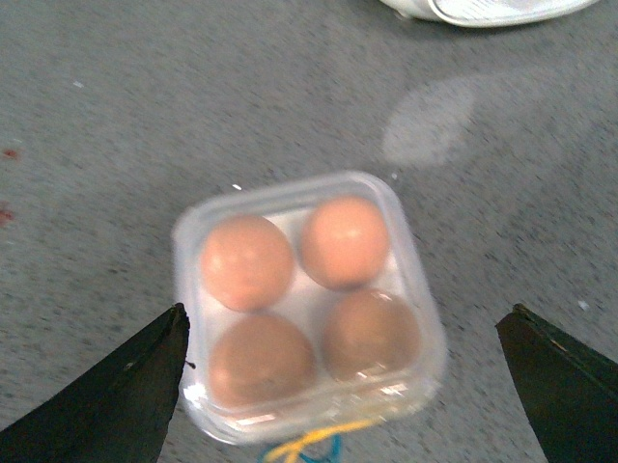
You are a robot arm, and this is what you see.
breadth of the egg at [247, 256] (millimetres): 38
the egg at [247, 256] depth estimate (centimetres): 15.1
